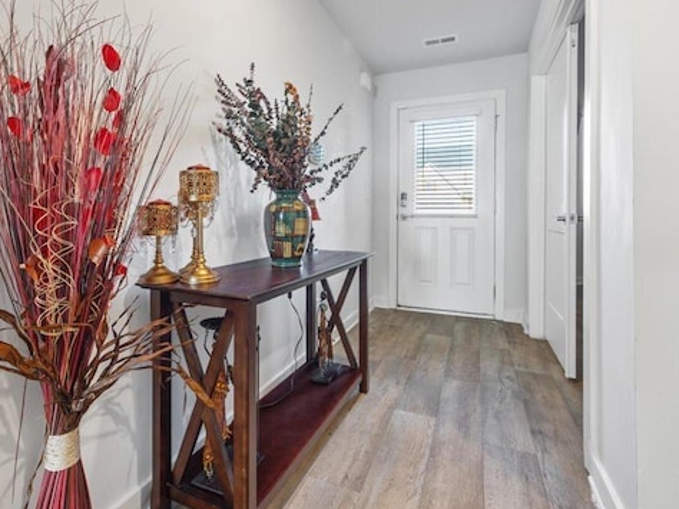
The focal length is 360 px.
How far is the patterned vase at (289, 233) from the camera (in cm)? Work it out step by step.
Edge pixels: (286, 190), (286, 266)
True size ≈ 32.7 cm
Size in the image = 266 - 190 = 76 px
Distance = focal length * true size / size in the image = 360 * 32.7 / 76 = 154.9 cm
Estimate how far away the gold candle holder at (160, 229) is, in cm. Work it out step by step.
Edge pixels: (158, 199), (158, 285)
True size ≈ 26.0 cm
Size in the image = 285 - 199 = 86 px
Distance = focal length * true size / size in the image = 360 * 26.0 / 86 = 108.8 cm
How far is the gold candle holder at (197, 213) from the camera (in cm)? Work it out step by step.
Edge pixels: (198, 164), (198, 285)
True size ≈ 39.2 cm
Size in the image = 285 - 164 = 121 px
Distance = focal length * true size / size in the image = 360 * 39.2 / 121 = 116.6 cm
